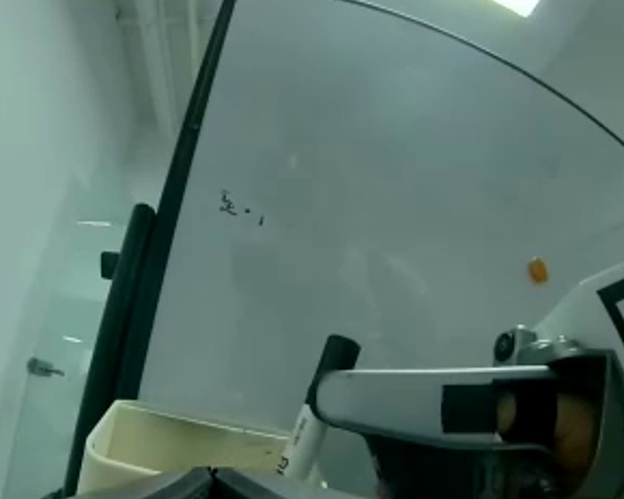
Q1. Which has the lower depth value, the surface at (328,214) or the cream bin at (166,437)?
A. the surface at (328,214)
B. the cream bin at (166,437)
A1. B

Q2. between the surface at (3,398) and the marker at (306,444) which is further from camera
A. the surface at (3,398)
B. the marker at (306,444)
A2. A

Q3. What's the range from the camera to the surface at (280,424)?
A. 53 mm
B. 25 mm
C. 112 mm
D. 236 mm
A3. D

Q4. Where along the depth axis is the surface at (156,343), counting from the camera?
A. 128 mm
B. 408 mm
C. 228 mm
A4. C

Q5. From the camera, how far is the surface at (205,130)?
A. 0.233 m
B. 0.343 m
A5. B

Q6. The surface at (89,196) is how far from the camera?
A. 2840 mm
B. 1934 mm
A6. B

